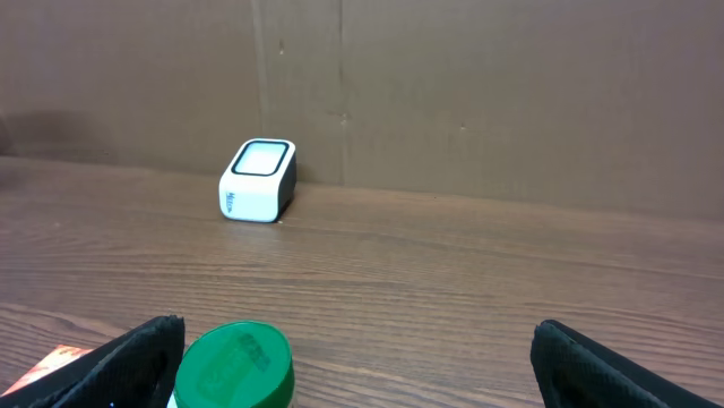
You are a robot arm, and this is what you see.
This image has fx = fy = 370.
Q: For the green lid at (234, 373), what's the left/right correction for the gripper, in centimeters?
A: left: 7.0 cm
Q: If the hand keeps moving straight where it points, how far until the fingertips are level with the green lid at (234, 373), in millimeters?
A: about 74 mm
